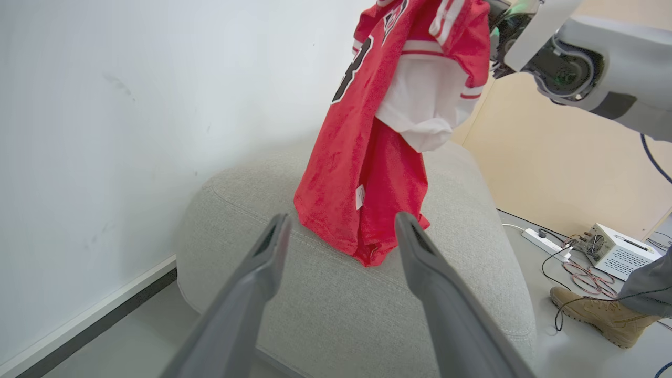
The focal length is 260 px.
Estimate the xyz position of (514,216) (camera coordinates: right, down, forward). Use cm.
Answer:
(110.2, 9.9, 155.7)

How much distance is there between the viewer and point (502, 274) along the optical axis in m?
0.367

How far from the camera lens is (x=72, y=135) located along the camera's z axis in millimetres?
308

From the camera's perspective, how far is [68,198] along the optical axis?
330mm

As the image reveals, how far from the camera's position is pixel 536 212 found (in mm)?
1501

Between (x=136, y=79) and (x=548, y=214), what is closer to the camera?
(x=136, y=79)

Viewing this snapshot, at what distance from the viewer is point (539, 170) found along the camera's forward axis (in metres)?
1.413

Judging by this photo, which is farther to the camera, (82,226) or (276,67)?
(276,67)

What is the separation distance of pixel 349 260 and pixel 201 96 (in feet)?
1.326

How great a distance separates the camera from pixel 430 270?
7.6 cm

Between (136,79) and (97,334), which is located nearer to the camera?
(136,79)

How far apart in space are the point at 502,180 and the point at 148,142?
1711 millimetres

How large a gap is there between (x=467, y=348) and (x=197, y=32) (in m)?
0.534

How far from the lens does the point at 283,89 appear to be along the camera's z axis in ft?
2.303

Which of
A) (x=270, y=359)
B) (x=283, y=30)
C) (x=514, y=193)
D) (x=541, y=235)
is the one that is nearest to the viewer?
(x=270, y=359)

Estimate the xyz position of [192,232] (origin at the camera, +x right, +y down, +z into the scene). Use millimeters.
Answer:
(-219, 50, 384)

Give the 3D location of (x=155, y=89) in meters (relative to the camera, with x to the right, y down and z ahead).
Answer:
(-0.279, -0.171, 0.385)

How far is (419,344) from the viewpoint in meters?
0.305

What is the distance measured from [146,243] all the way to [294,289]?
1.132 ft

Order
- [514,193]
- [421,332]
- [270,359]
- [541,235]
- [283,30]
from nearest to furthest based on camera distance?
[421,332]
[270,359]
[283,30]
[541,235]
[514,193]

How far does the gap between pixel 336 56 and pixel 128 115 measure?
0.749 m

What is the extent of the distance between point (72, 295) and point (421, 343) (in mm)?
530

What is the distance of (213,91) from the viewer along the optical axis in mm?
488
